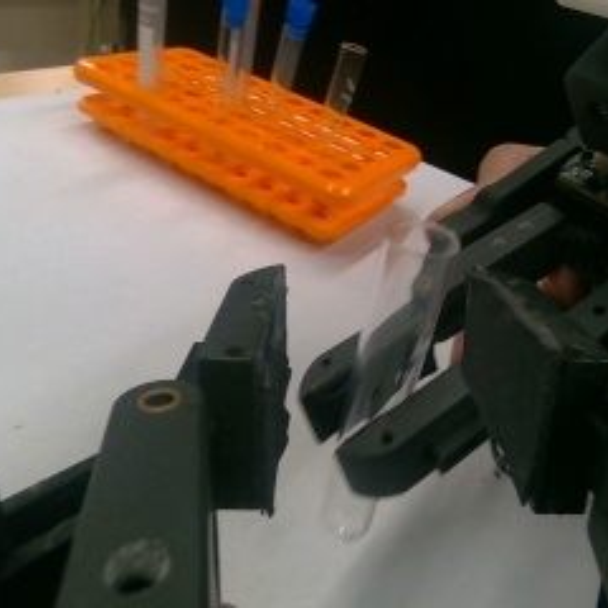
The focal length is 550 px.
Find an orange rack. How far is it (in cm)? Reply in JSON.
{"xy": [297, 160], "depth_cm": 35.4}
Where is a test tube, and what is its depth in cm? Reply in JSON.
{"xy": [153, 59], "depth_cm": 37.2}
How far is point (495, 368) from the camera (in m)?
0.091
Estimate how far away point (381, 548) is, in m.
0.204
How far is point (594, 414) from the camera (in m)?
0.076
